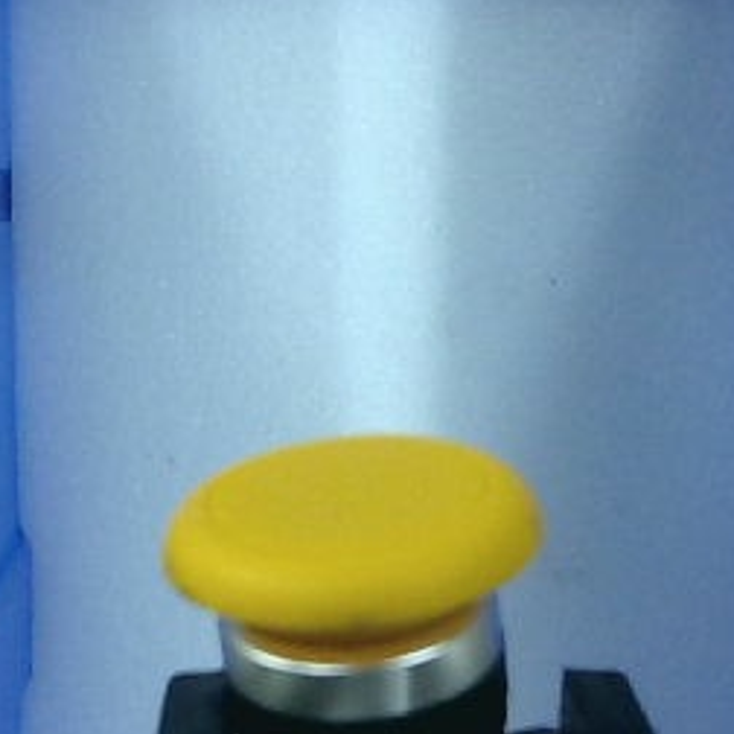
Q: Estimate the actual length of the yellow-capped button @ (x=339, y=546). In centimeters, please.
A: about 4.2 cm
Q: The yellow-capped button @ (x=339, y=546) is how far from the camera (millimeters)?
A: about 142 mm
